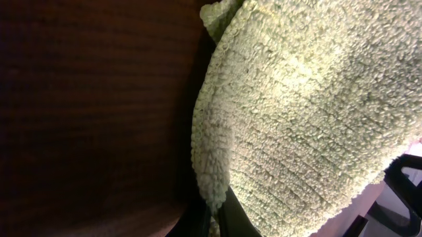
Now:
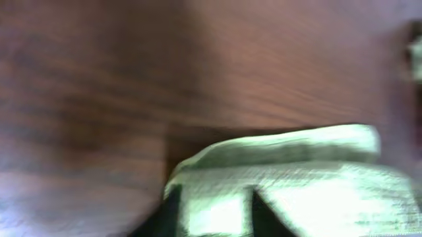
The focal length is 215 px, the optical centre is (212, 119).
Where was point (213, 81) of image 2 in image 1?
out of view
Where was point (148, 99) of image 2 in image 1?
out of view
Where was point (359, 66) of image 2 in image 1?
out of view
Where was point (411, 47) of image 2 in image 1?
out of view
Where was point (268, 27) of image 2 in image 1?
out of view
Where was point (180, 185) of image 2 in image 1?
on the gripper
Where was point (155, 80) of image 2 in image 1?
out of view
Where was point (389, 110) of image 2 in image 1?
out of view
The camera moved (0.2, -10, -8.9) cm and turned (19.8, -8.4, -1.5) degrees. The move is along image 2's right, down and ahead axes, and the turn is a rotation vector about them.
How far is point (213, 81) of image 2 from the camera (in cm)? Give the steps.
Match in image 1: out of view, so can't triangulate
Depth ≈ 15.8 cm
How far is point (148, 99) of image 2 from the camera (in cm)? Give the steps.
Match in image 1: out of view, so can't triangulate
Depth ≈ 13.3 cm
